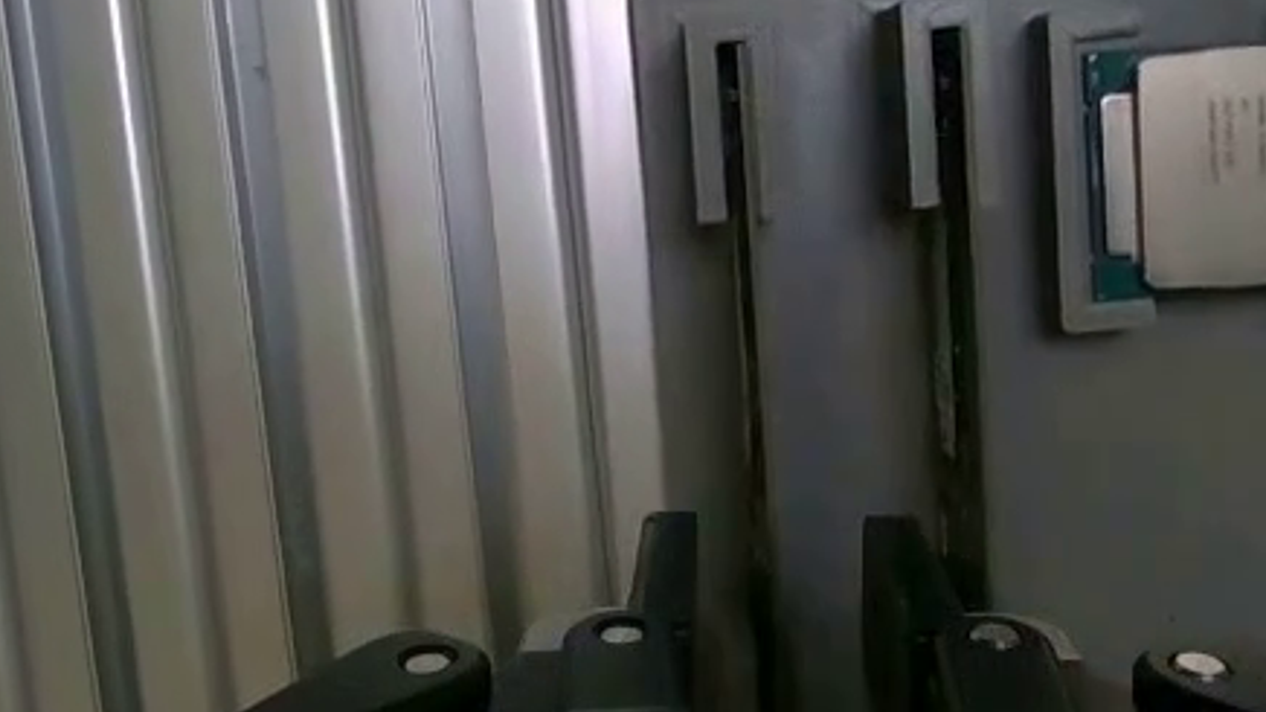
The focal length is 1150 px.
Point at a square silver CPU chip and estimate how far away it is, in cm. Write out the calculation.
Position in the image: (1244, 129)
Edge pixels: (1238, 49), (1249, 287)
Size in pixels = √((1249 − 1238)² + (287 − 49)²) = 238 px
Real size ≈ 4.2 cm
Depth = focal length × real size ÷ size in pixels = 1150 × 4.2 ÷ 238 = 20.3 cm
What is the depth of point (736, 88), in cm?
19.8
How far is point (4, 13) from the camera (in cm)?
22.2
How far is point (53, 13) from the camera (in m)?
0.222
